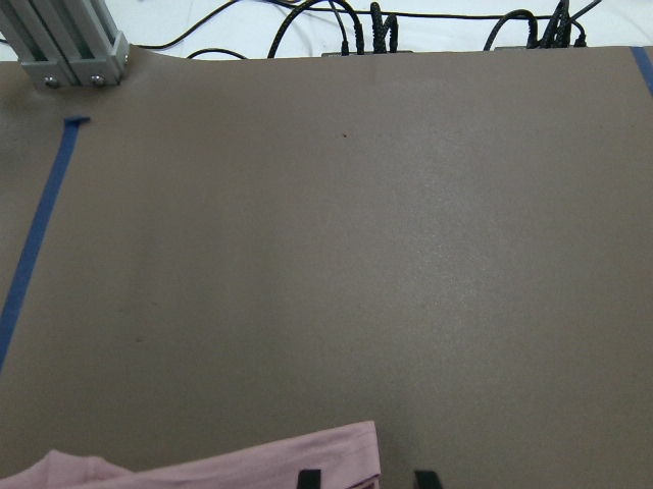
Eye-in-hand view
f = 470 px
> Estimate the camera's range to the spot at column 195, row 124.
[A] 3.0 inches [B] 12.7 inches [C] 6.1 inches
B
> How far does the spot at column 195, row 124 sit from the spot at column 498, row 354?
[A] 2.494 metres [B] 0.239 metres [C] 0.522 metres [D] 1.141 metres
B
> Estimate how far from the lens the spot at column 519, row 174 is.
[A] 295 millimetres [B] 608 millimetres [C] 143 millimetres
A
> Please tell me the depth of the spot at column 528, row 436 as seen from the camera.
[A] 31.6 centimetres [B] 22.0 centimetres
B
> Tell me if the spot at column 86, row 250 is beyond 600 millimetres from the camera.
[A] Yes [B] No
B
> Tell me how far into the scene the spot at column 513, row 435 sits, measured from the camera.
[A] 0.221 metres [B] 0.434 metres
A
